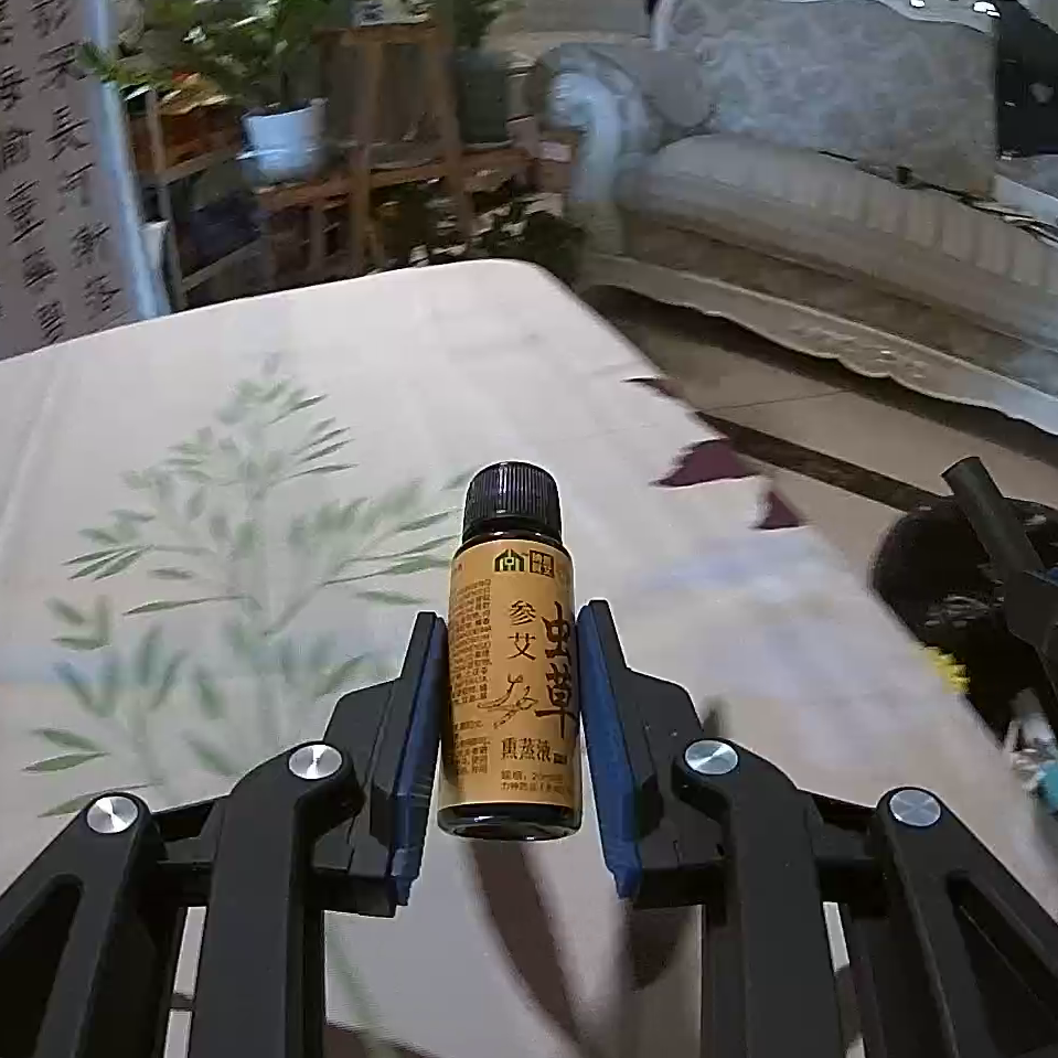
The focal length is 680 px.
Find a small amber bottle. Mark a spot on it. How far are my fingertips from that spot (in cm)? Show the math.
Where the fingertips would meet: at (508, 641), depth ~ 13.1 cm
Small amber bottle: at (510, 751), depth ~ 9.7 cm
Forward = object depth - fingertip depth = 9.7 - 13.1 = -3.4 cm
Right of the fingertips ~ 0.0 cm
Down from the fingertips ~ 0.9 cm
Total distance = sqrt(forward**2 + right**2 + down**2) = sqrt((-3.4)**2 + 0.0**2 + 0.9**2) = 3.5 cm
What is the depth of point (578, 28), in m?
3.028
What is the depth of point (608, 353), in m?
0.362
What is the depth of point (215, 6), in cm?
96.7
